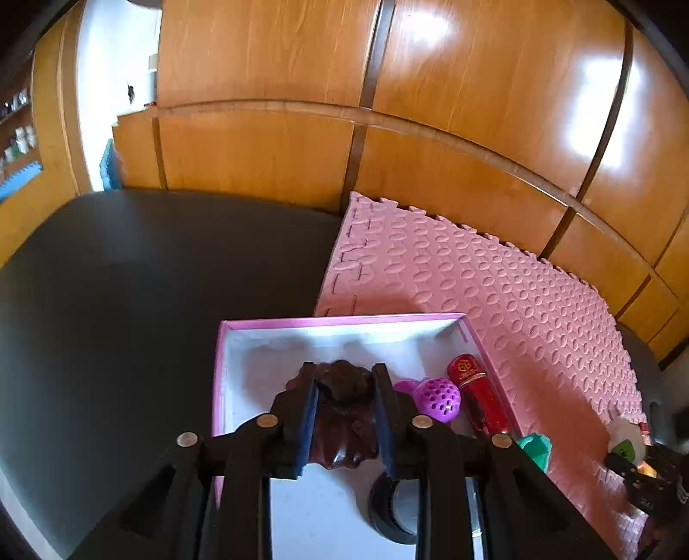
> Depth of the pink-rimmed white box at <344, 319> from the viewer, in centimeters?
18.2 cm
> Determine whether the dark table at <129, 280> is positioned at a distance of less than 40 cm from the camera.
yes
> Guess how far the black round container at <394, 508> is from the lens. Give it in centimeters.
10.5 cm
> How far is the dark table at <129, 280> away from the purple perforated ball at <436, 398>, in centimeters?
34.1 cm
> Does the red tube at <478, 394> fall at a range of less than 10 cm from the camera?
no
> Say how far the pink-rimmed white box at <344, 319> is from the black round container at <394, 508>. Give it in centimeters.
12.5 cm
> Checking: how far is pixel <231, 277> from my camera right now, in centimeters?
27.1 cm
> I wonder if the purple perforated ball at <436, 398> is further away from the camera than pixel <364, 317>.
no
